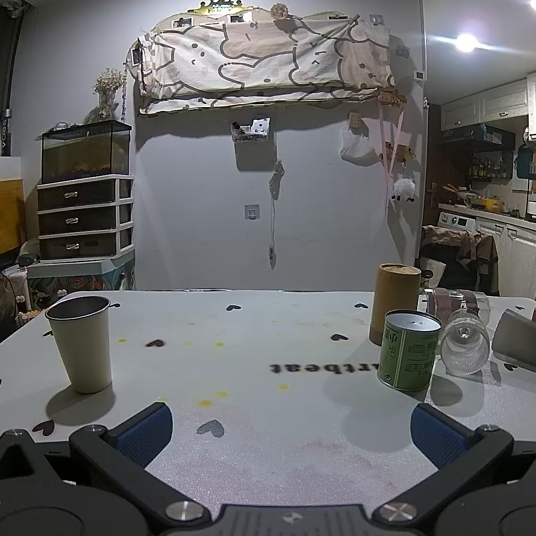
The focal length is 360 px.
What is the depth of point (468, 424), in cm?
35.9
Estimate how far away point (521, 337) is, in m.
0.482
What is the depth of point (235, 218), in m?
1.304
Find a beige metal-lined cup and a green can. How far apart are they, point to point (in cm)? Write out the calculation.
Beige metal-lined cup: at (398, 281), depth ≈ 50.9 cm
Green can: at (409, 343), depth ≈ 40.8 cm
Gap across the image ≈ 8.5 cm
Depth gap = 50.9 - 40.8 = 10.1 cm
Total distance = √(gap across the image² + depth gap²) = √(8.5² + 10.1²) = 13.2 cm
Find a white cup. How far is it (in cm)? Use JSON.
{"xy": [80, 319], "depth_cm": 34.3}
